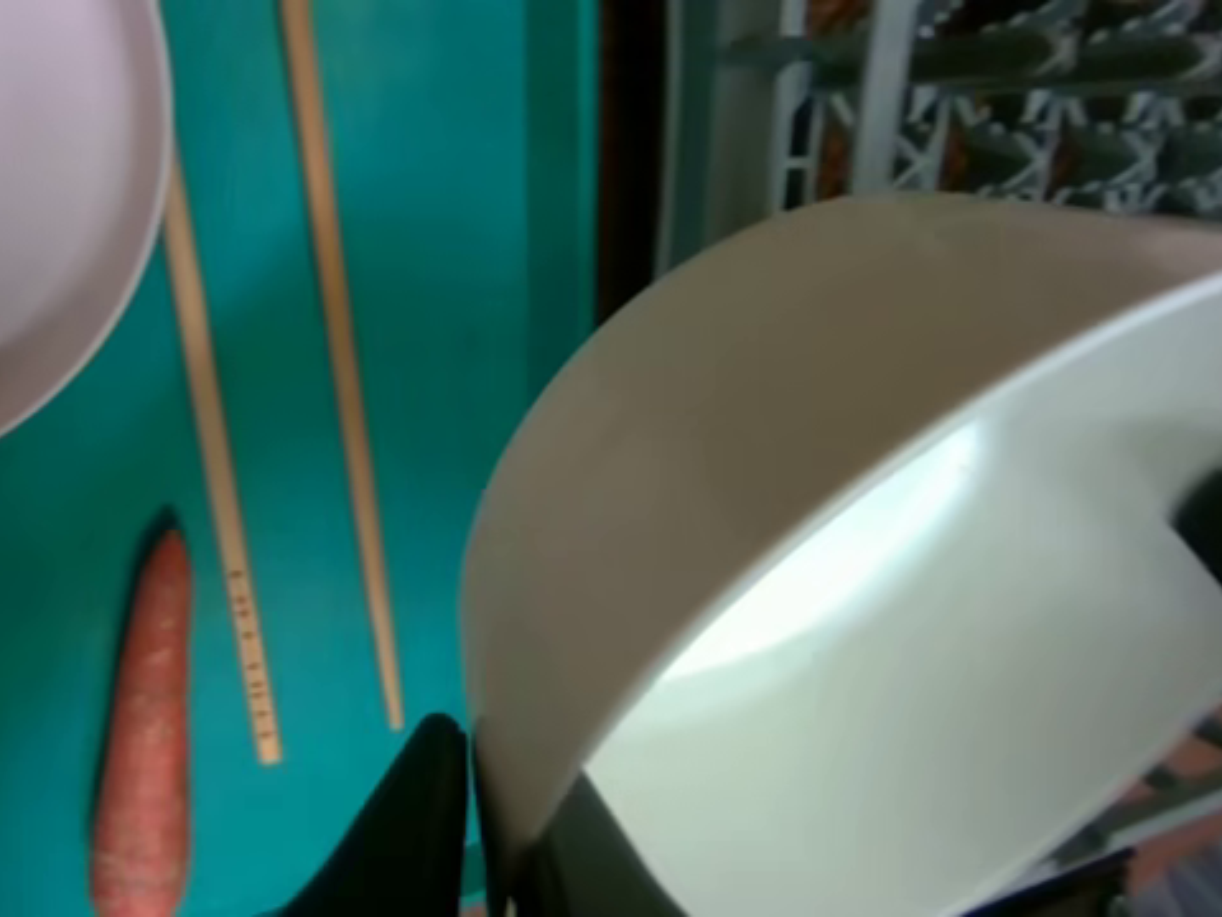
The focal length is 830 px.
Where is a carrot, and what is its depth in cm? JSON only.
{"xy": [143, 818], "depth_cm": 24.2}
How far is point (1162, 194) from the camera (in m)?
0.318
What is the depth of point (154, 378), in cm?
22.4
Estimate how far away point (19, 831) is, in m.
0.254
